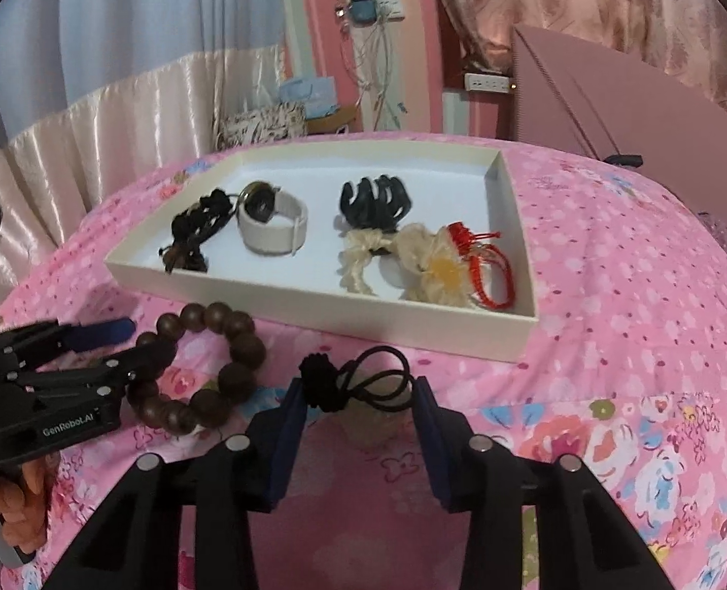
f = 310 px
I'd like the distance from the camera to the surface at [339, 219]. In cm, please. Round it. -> The surface at [339, 219] sits about 26 centimetres away.
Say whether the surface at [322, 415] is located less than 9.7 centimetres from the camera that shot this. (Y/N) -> N
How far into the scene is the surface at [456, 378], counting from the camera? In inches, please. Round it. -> It's 6 inches away.
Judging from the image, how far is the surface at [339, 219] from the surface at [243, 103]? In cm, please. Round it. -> Around 85 centimetres.
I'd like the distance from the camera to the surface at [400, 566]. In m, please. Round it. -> I'd estimate 0.08 metres.
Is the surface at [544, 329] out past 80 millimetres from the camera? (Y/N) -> Y
